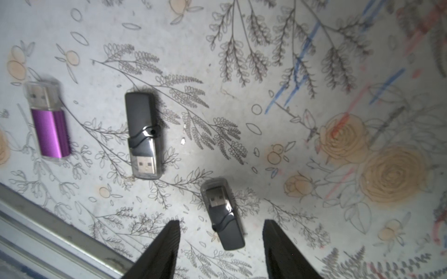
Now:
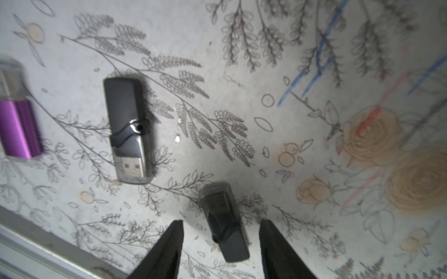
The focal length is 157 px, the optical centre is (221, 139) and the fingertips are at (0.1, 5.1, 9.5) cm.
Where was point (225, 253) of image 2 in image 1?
[223, 242]
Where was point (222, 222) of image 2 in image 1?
[220, 214]
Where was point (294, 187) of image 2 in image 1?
[282, 182]
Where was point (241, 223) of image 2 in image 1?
[237, 215]
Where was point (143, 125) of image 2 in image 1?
[155, 129]
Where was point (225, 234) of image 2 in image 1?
[223, 223]
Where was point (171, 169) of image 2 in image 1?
[177, 167]
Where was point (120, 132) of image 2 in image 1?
[137, 135]
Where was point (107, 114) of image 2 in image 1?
[127, 121]
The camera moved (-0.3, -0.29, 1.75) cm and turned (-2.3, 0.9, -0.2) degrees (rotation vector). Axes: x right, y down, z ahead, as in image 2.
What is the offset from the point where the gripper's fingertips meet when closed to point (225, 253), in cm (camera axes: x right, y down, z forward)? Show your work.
Same point in image 1: (223, 242)
Lens distortion: small
With the camera's turn undone = (223, 242) rotated by (2.3, -0.9, 0.2) degrees = (220, 233)
Parallax in y = 233 − 253 = -20 px
Pixels from centre = 233 − 139 = 94 px
Depth = (focal length × move down − pixels from centre × move ahead) / parallax = (157 × (-0.29) − 94 × 1.75) / (-20) = (-45.53 − 164.5) / (-20) = -210.03 / (-20) = 10.5 cm
Right of the camera ≈ 0.2 cm
Down from the camera ≈ 7.1 cm
From the fingertips = (right, down, depth) − fingertips = (0.2, 7.1, 10.5) − (0.1, 5.1, 9.5) = (0.1, 2.0, 1.0) cm
Would the fingertips close on that exact spot? no
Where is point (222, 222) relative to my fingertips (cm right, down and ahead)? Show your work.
Same point in image 1: (220, 214)
Lens distortion: small
With the camera's turn undone = (220, 214) rotated by (2.3, -0.9, 0.2) degrees = (217, 206)
Parallax in y = 206 − 222 = -16 px
Pixels from centre = 206 − 139 = 67 px
Depth = (focal length × move down − pixels from centre × move ahead) / parallax = (157 × (-0.29) − 67 × 1.75) / (-16) = (-45.53 − 117.25) / (-16) = -162.78 / (-16) = 10.2 cm
Right of the camera ≈ 0.1 cm
Down from the camera ≈ 5.0 cm
From the fingertips = (right, down, depth) − fingertips = (0.1, 5.0, 10.2) − (0.1, 5.1, 9.5) = (0.0, -0.1, 0.7) cm
Would the fingertips close on that exact spot? maybe
